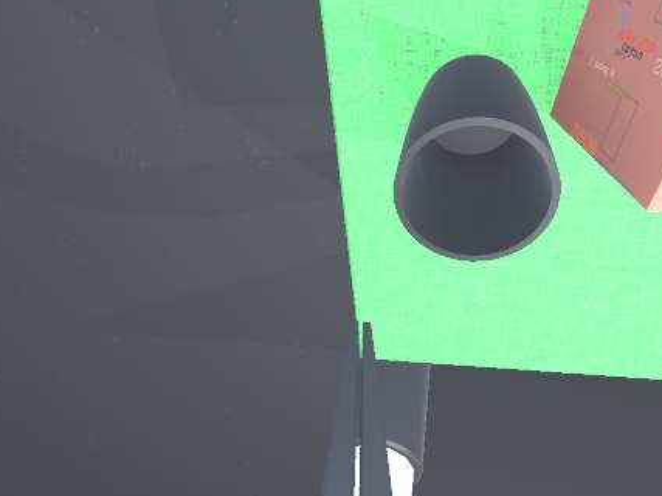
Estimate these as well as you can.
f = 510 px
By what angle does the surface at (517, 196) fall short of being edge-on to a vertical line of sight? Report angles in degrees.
1 degree
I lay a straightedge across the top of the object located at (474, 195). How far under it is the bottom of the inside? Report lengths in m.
0.103 m
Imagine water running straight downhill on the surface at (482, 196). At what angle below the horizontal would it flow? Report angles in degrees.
88 degrees
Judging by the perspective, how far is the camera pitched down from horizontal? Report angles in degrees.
52 degrees
